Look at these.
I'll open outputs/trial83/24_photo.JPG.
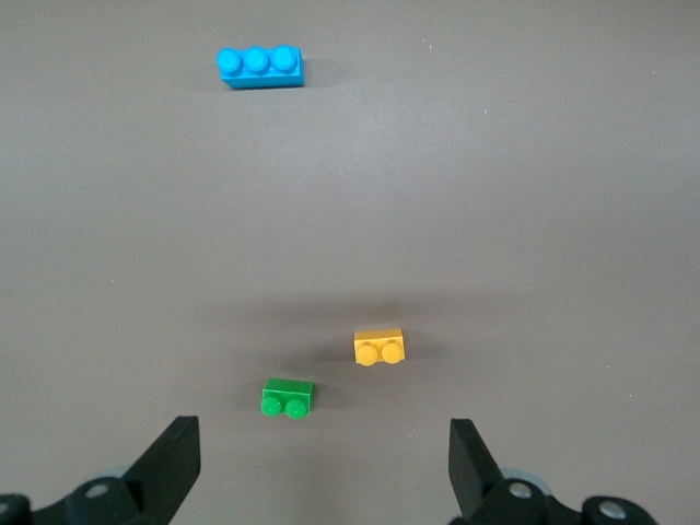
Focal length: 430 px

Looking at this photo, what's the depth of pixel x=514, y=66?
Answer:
About 19.8 in.
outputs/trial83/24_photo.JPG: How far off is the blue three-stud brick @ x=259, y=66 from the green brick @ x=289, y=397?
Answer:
About 15.5 in.
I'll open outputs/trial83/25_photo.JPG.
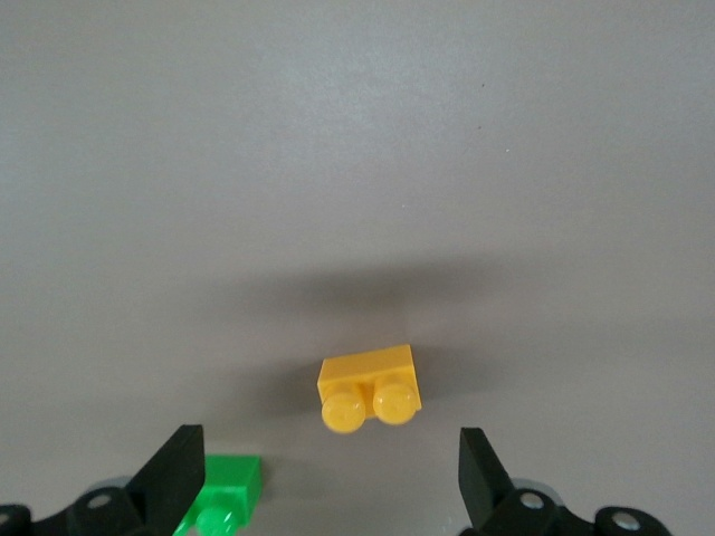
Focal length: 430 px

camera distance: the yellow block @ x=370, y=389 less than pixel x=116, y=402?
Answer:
Yep.
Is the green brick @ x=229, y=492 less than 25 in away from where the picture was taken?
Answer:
Yep.
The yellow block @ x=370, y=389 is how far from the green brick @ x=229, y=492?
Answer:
About 4.7 in.
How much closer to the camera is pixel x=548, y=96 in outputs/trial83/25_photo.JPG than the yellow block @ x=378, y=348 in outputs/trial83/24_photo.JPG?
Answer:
11.2 in.
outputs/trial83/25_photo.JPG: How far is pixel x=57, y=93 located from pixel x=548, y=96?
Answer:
About 11.6 in.
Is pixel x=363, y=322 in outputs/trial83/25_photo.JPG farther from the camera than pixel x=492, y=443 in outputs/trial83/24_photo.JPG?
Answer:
Nope.
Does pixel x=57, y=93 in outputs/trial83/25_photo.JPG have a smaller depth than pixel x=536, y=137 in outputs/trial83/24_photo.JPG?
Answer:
Yep.
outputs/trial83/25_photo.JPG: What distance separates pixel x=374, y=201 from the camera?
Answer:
About 10.7 in.
